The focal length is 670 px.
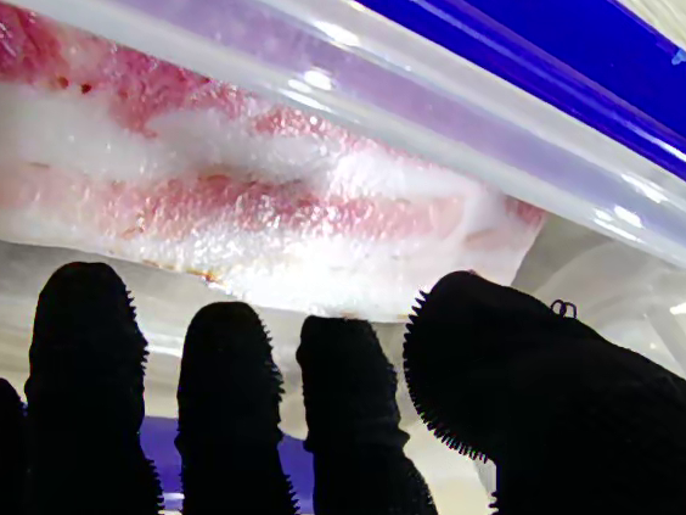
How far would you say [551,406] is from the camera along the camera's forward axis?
7.1 centimetres

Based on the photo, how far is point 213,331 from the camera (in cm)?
11.9

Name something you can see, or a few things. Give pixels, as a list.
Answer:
- bacon [164,164]

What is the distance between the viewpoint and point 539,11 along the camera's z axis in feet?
0.39

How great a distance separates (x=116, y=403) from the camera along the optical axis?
100 mm

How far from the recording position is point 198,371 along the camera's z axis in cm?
11.5
